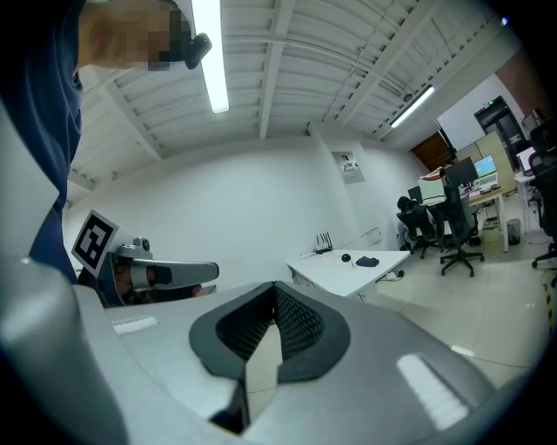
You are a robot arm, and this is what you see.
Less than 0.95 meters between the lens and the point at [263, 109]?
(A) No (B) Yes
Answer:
(A) No
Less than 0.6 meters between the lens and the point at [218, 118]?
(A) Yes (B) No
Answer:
(B) No
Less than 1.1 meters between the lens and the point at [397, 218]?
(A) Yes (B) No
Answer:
(B) No
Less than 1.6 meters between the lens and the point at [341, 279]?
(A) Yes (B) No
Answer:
(A) Yes
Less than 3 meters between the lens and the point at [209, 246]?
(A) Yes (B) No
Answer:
(A) Yes
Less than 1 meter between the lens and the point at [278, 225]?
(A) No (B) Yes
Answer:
(A) No
